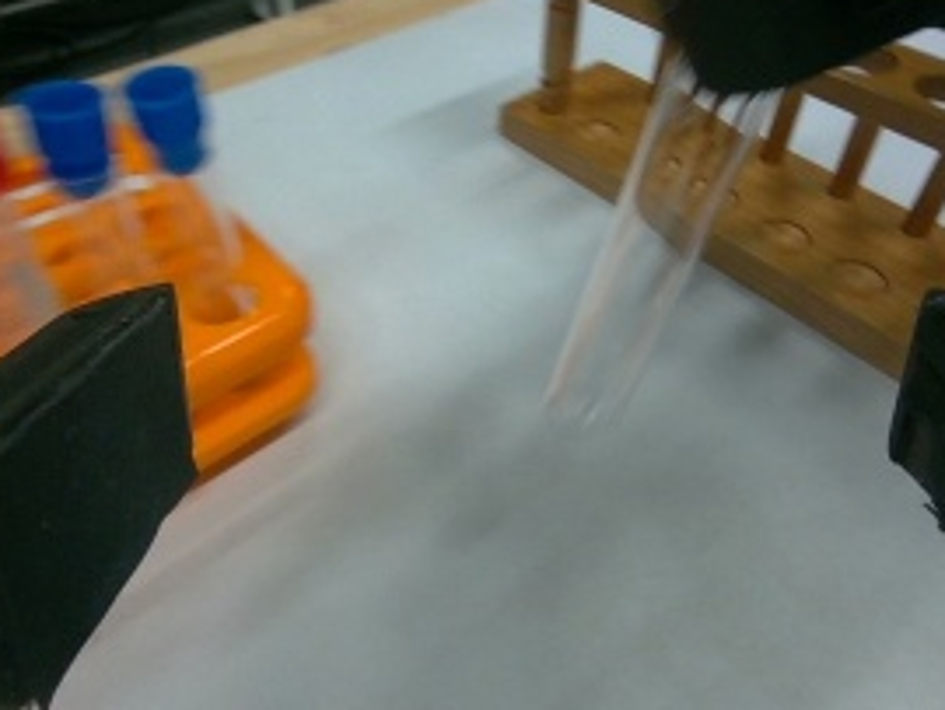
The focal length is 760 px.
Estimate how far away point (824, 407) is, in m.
0.24
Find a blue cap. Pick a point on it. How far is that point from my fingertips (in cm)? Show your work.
Where the fingertips would meet: pixel (538, 335), depth: about 11.2 cm
Blue cap: pixel (162, 89), depth: about 15.7 cm
Forward = object depth - fingertip depth = 15.7 - 11.2 = 4.5 cm
Right of the fingertips: about -7.4 cm
Down from the fingertips: about -4.8 cm
Total distance = sqrt(forward^2 + right^2 + down^2) = sqrt(4.5^2 + (-7.4)^2 + (-4.8)^2) = 9.9 cm
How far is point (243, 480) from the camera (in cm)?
21.7
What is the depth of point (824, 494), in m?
0.21
